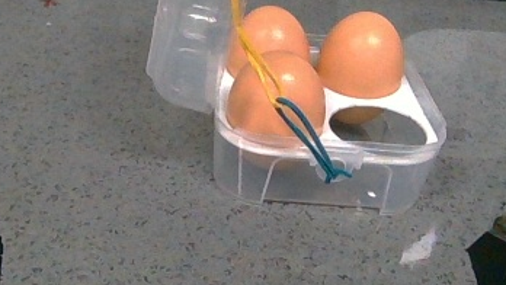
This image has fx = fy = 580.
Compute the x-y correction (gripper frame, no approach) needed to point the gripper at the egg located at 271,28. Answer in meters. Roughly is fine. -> 0.03 metres right, 0.03 metres down
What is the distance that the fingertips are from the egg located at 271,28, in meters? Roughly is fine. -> 0.18 metres
